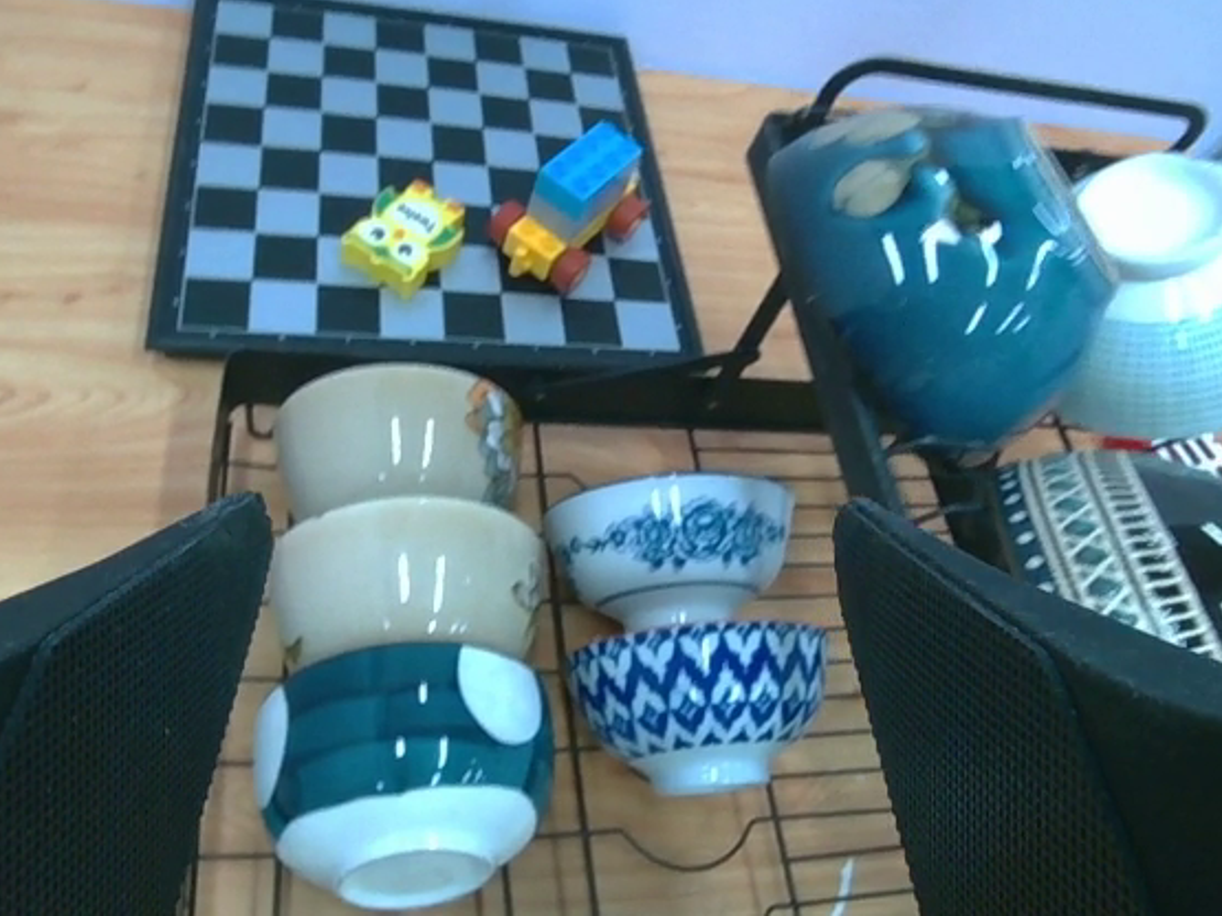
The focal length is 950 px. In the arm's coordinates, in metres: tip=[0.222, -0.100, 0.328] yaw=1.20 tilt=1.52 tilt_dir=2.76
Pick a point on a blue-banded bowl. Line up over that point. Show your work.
Blue-banded bowl: pixel (701, 694)
Going straight down, the gripper lands at: (405, 824)
Offset right in the image: about 0.107 m
Offset up in the image: about 0.054 m
Image right, in the arm's axes = (cos(yaw), sin(yaw)) = (cos(1.20), sin(1.20)) = (0.362, 0.932)
Image up, in the arm's axes = (-sin(yaw), cos(yaw)) = (-0.932, 0.362)
Move = offset right * image right + offset up * image up = 0.107 * (0.362, 0.932) + 0.054 * (-0.932, 0.362) = (-0.012, 0.119) m
Goal = tip + move = (0.222, -0.100) + (-0.012, 0.119) = (0.210, 0.019) m
Distance to move = sqrt((-0.012)^2 + 0.119^2) = 0.120 m
Lined up to begin with (within 0.02 m)? 0.120 >= 0.02, so no
